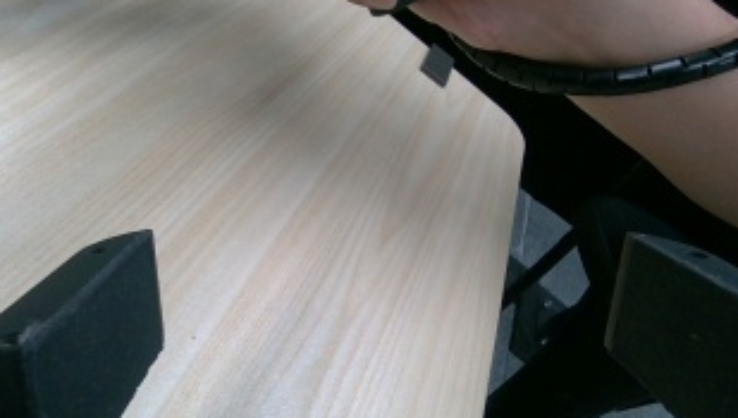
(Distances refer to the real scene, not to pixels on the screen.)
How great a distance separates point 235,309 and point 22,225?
0.220ft

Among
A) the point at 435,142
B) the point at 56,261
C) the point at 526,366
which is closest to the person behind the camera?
the point at 56,261

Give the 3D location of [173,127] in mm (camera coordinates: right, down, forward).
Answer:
(-76, -31, 198)

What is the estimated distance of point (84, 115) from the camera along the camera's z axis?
17.7cm

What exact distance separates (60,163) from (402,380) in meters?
0.14

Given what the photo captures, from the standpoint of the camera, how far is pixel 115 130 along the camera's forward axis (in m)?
0.18

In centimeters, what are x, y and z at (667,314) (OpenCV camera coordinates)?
(5.0, 1.8, 8.8)

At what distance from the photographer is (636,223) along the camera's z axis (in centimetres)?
34.3

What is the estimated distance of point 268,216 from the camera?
19.9cm

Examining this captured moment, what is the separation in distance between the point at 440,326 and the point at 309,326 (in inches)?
2.50

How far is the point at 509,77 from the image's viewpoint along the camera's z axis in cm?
21.8

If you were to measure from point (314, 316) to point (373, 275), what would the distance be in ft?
0.12

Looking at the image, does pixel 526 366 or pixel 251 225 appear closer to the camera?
pixel 251 225

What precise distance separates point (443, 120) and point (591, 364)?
0.658 ft

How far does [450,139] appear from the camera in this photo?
12.48 inches

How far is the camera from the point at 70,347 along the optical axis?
63mm

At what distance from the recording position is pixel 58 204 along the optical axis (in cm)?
15.3

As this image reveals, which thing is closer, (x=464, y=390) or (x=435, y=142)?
(x=464, y=390)

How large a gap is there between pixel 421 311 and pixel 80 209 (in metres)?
0.13

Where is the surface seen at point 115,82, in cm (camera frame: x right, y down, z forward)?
(-9.7, -4.9, 19.4)

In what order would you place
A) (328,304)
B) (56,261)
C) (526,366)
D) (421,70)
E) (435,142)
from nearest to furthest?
1. (56,261)
2. (328,304)
3. (435,142)
4. (421,70)
5. (526,366)

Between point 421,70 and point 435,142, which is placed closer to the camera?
point 435,142

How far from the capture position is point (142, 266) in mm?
84
